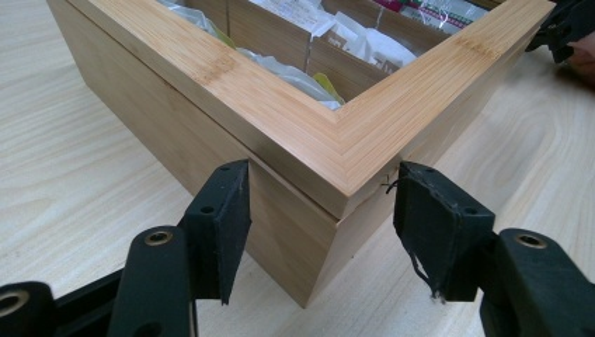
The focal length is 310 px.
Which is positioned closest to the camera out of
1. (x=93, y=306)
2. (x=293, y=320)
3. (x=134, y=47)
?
(x=93, y=306)

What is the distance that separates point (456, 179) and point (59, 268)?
234 millimetres

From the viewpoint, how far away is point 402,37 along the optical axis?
0.19 meters

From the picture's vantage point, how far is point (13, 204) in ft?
0.53

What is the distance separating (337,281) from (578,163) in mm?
222

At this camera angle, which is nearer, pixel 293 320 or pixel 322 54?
pixel 293 320

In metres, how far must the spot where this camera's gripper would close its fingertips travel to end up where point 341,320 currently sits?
0.07

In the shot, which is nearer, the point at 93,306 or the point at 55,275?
the point at 93,306

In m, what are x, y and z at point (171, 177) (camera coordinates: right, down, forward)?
(-0.076, 0.005, 0.183)

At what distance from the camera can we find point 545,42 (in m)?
0.27

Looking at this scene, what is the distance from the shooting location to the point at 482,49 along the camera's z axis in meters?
0.14

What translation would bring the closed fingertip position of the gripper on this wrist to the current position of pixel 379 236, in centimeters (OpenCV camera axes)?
(3.6, 3.1, 5.8)

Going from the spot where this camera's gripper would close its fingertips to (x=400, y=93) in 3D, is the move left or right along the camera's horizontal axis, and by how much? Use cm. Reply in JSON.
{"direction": "right", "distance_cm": 2.4}

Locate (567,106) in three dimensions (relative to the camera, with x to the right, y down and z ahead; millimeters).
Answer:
(259, -60, 290)

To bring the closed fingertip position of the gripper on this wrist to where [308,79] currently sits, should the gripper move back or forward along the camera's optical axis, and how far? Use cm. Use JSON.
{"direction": "forward", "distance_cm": 3.6}

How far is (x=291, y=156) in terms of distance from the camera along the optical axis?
77 millimetres

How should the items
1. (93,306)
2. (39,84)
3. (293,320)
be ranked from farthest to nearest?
(39,84) → (293,320) → (93,306)

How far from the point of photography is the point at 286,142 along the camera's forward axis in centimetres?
7.8

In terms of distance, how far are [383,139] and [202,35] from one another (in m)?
0.08

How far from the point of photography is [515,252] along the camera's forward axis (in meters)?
0.06

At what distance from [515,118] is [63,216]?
339mm

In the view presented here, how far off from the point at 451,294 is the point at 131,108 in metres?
0.18

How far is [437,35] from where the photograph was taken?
0.600 ft

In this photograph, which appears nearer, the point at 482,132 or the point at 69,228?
the point at 69,228

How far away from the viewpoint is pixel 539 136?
252 mm

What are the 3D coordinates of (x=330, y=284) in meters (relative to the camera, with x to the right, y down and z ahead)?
(0.016, 0.057, 0.151)

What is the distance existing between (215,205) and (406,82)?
0.08 meters
